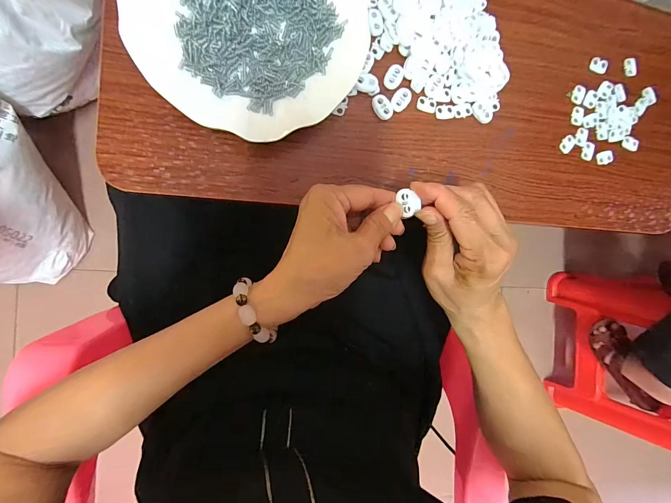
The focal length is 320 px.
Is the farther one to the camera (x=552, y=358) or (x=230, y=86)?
(x=552, y=358)

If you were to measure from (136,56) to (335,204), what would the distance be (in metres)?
0.18

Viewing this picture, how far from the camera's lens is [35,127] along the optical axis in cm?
59.1

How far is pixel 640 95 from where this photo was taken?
1.113 ft

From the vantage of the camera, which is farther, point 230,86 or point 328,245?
point 230,86

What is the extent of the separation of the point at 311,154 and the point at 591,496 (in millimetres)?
391

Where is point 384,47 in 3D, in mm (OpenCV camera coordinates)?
(44, -185, 285)

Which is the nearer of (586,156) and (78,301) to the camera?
(586,156)

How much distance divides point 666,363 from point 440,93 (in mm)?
767

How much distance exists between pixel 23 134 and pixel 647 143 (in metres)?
0.89

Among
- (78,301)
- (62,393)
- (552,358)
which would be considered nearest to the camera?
(62,393)

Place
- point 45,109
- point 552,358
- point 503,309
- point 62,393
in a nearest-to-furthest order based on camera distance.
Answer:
1. point 62,393
2. point 503,309
3. point 45,109
4. point 552,358

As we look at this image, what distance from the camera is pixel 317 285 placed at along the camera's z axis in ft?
0.70

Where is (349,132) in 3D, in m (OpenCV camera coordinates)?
(0.012, -0.108, 0.285)

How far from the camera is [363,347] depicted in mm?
388

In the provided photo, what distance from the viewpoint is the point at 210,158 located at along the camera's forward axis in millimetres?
266

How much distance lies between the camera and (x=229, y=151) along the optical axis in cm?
26.8

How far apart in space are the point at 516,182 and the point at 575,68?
0.14m

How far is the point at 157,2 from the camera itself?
0.794 feet

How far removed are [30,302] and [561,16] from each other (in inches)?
41.01

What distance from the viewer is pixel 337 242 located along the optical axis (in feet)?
0.71

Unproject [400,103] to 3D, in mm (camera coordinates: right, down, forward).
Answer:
(59, -136, 288)

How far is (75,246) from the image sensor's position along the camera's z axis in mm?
655
